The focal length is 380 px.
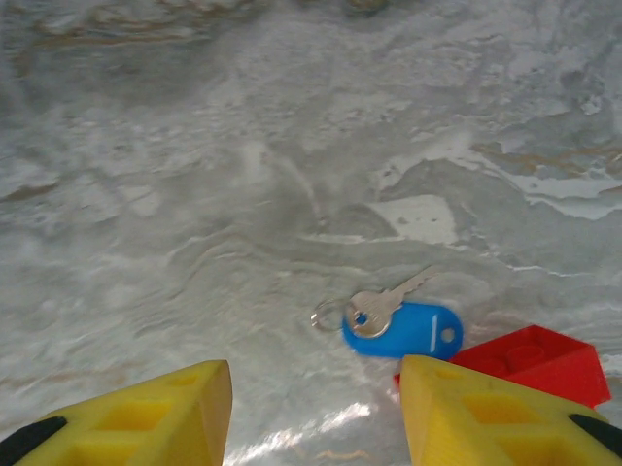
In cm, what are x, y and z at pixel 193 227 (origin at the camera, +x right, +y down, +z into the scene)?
(-4.6, -0.2, 14.9)

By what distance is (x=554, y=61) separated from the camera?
0.157 metres

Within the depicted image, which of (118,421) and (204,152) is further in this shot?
(204,152)

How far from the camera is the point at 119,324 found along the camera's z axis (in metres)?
0.147

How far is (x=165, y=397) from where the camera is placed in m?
0.072

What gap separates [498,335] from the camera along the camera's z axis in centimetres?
15.4

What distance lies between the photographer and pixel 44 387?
0.475 feet

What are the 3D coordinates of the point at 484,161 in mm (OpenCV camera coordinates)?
(71, -29, 155)

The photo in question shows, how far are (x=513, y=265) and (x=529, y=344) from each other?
3.1 centimetres

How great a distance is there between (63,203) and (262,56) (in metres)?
0.097

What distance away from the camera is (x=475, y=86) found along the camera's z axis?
0.509 feet

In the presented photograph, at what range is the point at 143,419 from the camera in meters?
0.073

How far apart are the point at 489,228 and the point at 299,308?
0.084m

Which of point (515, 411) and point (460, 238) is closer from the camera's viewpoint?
point (515, 411)

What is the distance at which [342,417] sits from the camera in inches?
5.92

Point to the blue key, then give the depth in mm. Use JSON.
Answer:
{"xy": [403, 328], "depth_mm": 149}

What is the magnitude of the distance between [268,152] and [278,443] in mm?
115

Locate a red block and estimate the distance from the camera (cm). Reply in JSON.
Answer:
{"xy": [530, 359], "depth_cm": 13.1}
